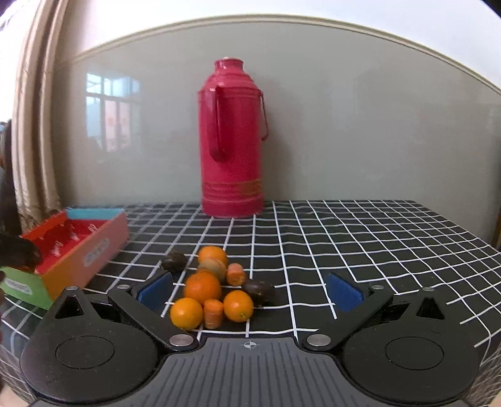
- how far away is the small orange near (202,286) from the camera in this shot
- About 0.228m.
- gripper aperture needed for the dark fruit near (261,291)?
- About 0.032m.
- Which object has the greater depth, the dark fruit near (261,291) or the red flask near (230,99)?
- The red flask.
